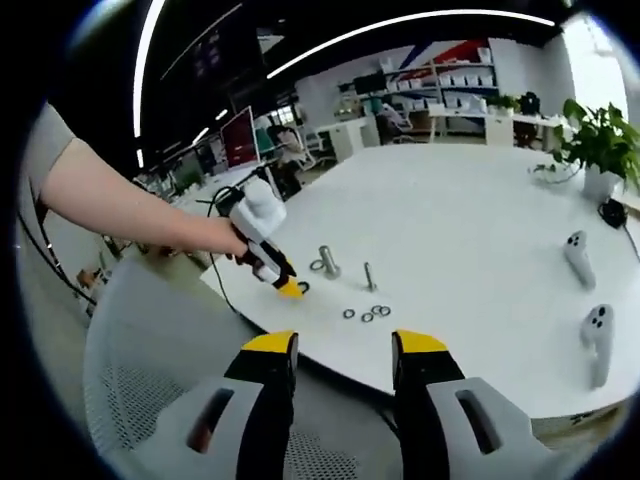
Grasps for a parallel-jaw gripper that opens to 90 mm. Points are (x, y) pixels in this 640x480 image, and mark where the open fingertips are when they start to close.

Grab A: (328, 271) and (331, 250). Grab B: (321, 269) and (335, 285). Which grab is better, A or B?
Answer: A

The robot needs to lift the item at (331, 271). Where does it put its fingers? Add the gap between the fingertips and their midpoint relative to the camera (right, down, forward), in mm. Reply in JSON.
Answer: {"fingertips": [[313, 265], [341, 253]], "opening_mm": 58, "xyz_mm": [-17, 36, 401]}

